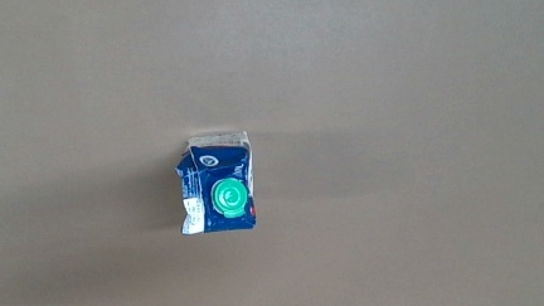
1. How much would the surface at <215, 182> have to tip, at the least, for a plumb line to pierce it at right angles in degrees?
21°
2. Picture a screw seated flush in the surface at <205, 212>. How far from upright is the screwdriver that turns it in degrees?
3°
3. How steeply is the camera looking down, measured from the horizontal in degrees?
80°
